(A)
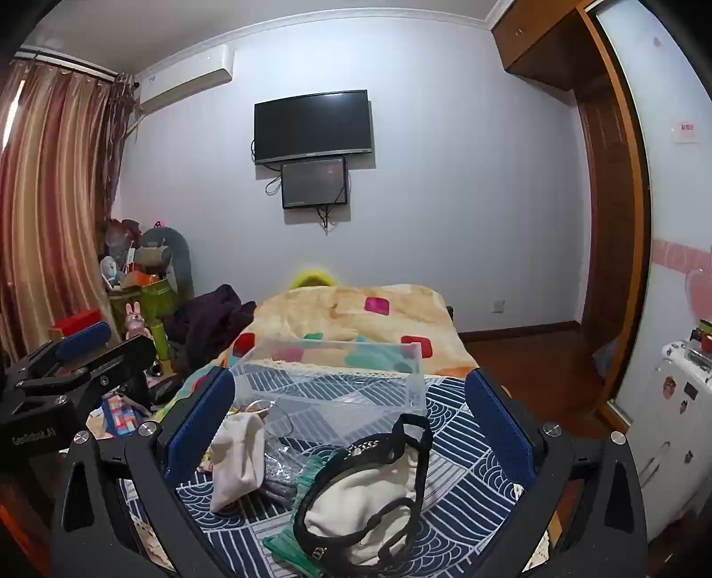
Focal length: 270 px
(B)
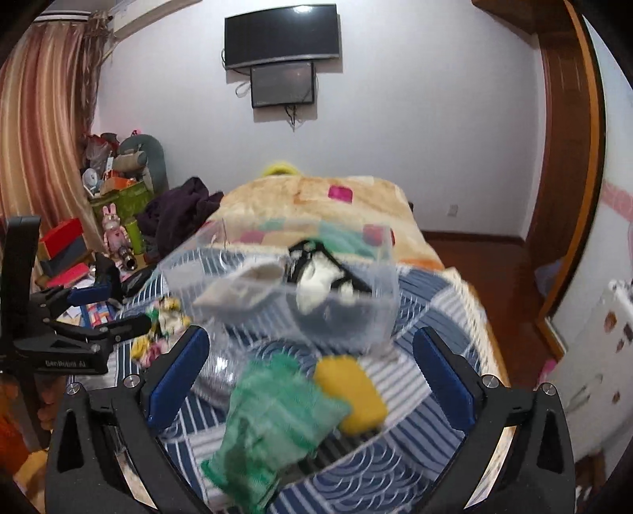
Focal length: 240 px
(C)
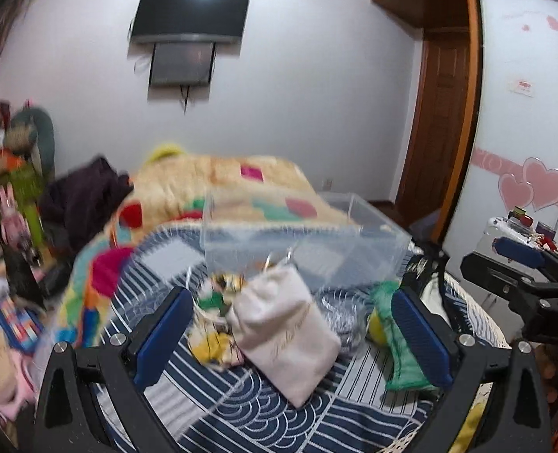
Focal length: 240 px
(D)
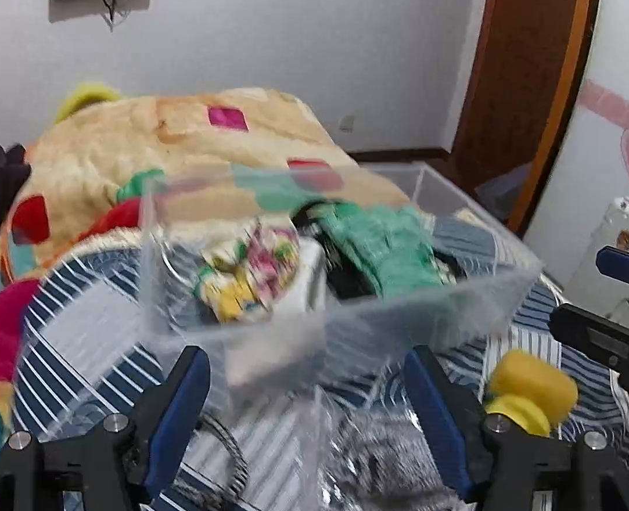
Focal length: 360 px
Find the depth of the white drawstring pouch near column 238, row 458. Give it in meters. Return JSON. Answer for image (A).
{"value_m": 0.22}
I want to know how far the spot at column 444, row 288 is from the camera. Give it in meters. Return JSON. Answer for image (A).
{"value_m": 1.74}
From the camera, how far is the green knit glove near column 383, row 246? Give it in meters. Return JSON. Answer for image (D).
{"value_m": 0.24}
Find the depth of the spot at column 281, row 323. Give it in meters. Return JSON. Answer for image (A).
{"value_m": 0.89}
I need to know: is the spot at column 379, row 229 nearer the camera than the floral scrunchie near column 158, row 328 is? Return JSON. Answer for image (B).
{"value": false}
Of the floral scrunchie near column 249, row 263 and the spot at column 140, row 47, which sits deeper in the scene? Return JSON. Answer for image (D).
{"value": "spot at column 140, row 47"}
